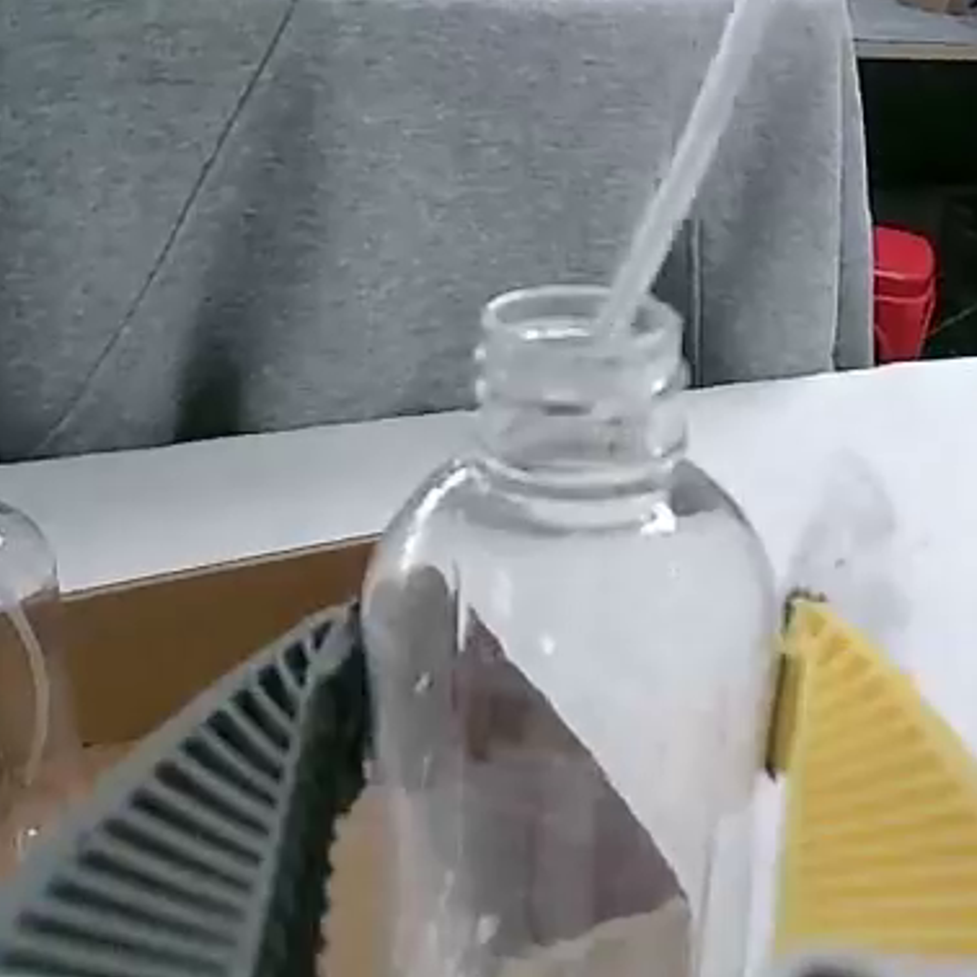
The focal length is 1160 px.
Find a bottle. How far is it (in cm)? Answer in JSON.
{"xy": [572, 611], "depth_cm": 11.0}
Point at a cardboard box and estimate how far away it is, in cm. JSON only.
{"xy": [148, 642], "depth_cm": 34.8}
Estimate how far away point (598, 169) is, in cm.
53.5
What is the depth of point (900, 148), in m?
2.618
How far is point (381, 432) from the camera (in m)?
0.547
